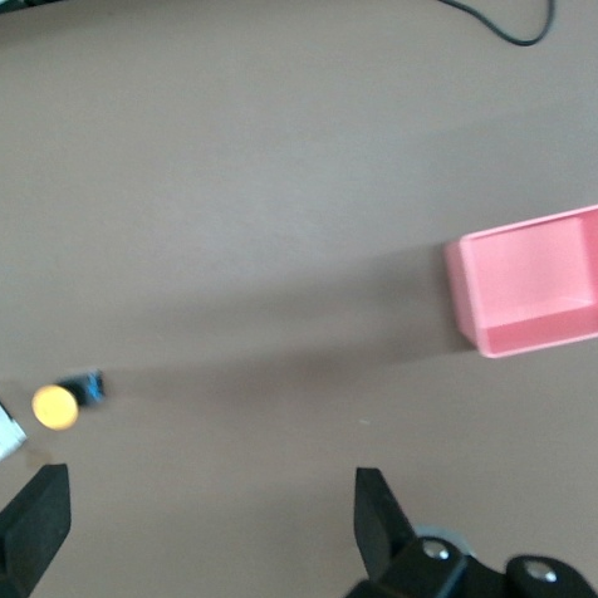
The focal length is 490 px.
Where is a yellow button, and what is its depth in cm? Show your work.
Location: (54, 405)
Edges: (33, 407), (77, 407)
Span in the image = 77 - 33 = 44 px
True span ≈ 4.1 cm
Depth = focal length * true span / span in the image = 490 * 4.1 / 44 = 45.7 cm
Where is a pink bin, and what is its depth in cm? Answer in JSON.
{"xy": [557, 279], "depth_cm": 47.4}
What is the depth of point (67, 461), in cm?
53.1
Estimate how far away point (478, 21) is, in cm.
45.3
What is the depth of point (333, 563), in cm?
52.0
